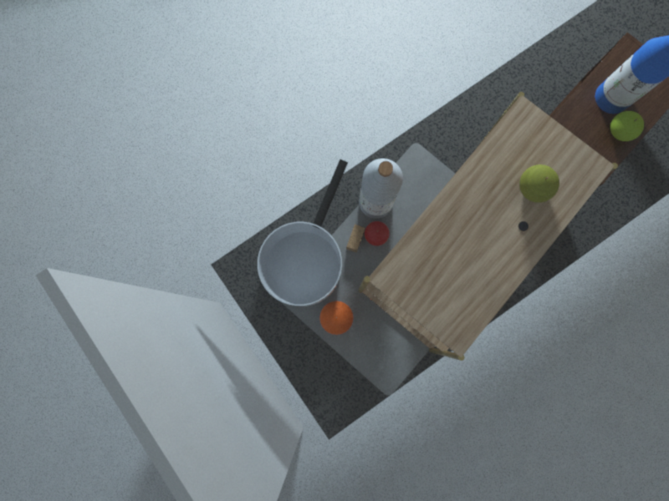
the pot at (303, 256) or the bottle at (380, 188) in front ... The bottle
camera range to the box at (355, 238) ... 1.38 metres
the spot at pixel (561, 493) depth estimate ... 1.96 metres
Distance (the box at (355, 238), the bottle at (380, 188)) ... 0.23 metres
real distance the spot at pixel (561, 493) to the pot at (303, 256) ... 1.35 metres
the spot at pixel (538, 120) depth ... 1.10 metres
the spot at pixel (577, 104) z-depth ... 1.21 metres
the spot at pixel (416, 268) camera distance ... 1.06 metres
